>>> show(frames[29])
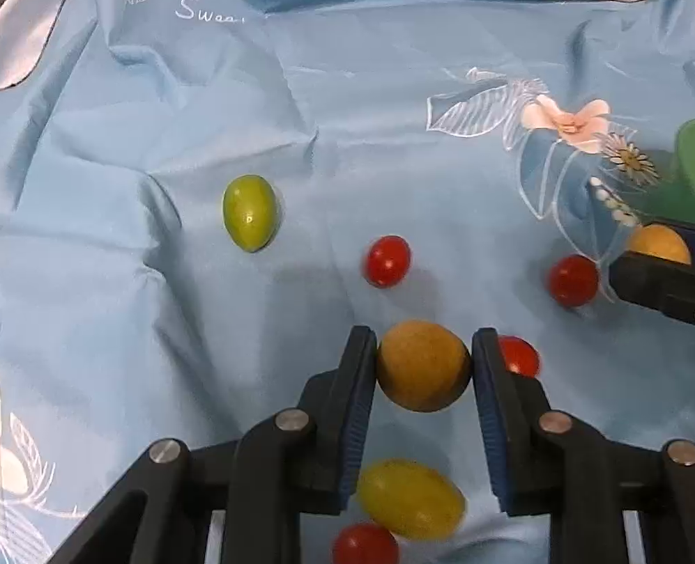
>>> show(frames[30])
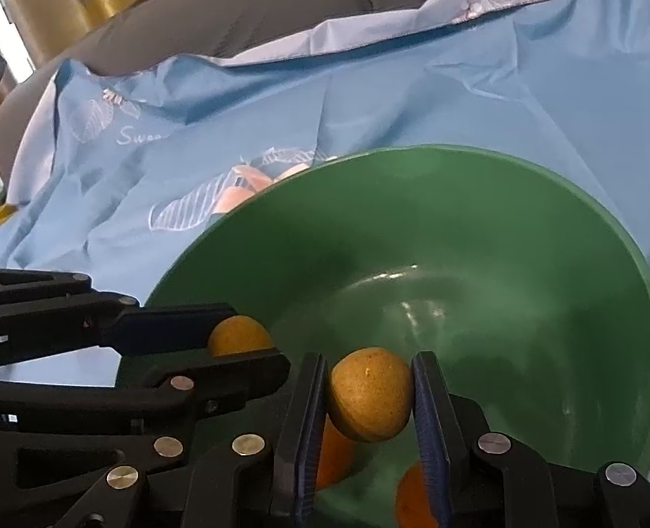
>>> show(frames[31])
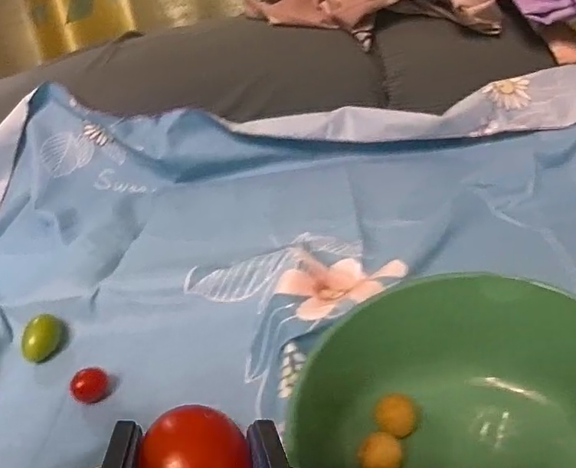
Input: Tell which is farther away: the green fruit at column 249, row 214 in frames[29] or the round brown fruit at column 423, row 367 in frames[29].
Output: The green fruit.
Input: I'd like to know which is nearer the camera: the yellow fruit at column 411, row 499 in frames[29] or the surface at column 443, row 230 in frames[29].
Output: The yellow fruit at column 411, row 499 in frames[29].
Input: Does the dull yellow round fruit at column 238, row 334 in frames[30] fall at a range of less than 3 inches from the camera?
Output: No.
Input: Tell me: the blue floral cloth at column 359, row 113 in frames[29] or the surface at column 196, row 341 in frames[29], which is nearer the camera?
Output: The surface at column 196, row 341 in frames[29].
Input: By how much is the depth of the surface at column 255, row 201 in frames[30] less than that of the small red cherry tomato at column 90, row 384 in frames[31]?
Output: 3.7 inches.
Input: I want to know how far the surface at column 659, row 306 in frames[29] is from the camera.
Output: ~4.2 inches.
